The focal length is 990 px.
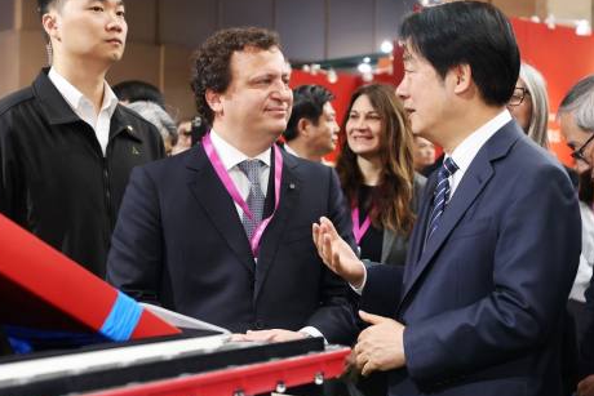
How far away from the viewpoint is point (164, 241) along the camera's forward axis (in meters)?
2.14

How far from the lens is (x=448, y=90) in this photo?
183 centimetres

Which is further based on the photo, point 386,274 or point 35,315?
point 386,274

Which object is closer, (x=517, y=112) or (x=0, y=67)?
(x=517, y=112)

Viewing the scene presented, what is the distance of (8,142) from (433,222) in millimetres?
1073

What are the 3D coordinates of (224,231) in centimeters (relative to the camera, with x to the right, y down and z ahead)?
(-16, 7, 213)

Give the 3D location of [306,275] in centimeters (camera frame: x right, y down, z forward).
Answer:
(2, 17, 219)

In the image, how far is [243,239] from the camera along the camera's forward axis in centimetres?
214

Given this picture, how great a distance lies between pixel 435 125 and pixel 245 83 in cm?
59

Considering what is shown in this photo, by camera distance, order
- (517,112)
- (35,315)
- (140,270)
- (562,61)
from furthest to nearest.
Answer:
(562,61)
(517,112)
(140,270)
(35,315)

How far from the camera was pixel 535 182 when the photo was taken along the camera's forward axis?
172 centimetres

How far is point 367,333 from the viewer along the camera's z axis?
1.79 meters

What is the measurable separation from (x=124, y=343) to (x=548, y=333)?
1.02m

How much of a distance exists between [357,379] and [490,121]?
1.32 meters

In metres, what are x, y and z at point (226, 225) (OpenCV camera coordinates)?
(-0.15, 0.06, 2.13)

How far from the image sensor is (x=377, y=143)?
3962 millimetres

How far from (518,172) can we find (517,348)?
31 cm

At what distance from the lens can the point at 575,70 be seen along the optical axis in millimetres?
7178

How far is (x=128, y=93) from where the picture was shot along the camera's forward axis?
540cm

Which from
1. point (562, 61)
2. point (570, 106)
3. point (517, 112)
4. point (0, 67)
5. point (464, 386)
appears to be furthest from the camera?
point (0, 67)

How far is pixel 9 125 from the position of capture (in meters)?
2.36

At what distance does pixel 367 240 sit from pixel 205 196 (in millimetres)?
1701
